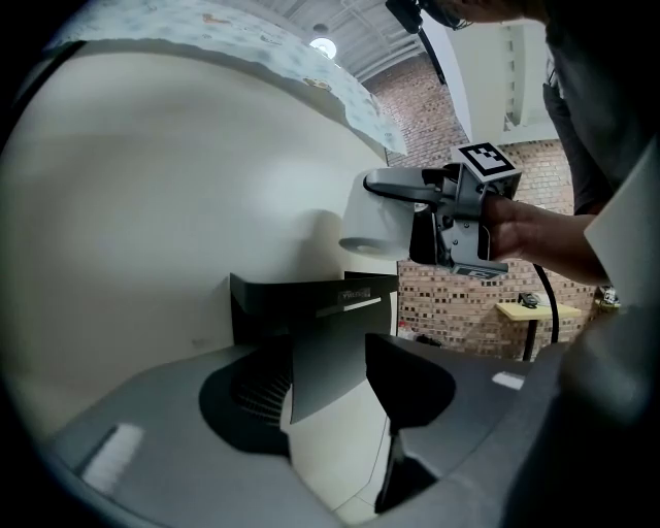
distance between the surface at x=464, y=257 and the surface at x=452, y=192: 70 mm
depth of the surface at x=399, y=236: 170 mm
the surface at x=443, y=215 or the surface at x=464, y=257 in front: the surface at x=464, y=257
